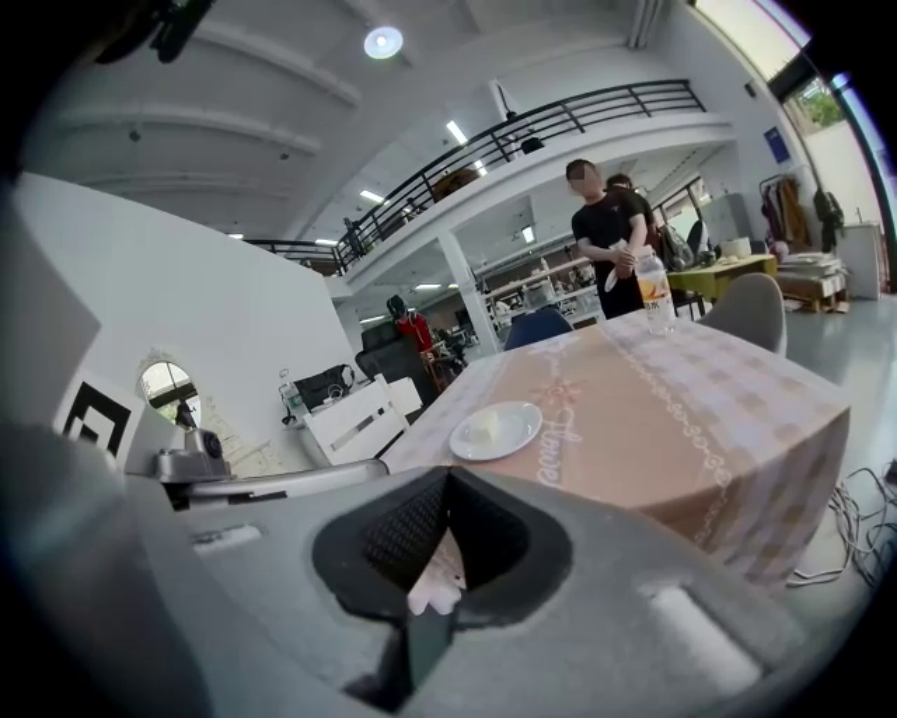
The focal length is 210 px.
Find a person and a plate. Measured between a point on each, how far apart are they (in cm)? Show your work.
Person: at (606, 232), depth ~ 84.9 cm
Plate: at (495, 429), depth ~ 31.6 cm
Offset across the image ~ 106.0 cm
Depth offset = 84.9 - 31.6 = 53.3 cm
Straight-line distance = sqrt(offset across the image**2 + depth offset**2) = sqrt(106.0**2 + 53.3**2) = 118.6 cm
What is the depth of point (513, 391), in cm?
43.2
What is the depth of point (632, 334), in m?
0.425
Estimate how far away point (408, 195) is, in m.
3.090
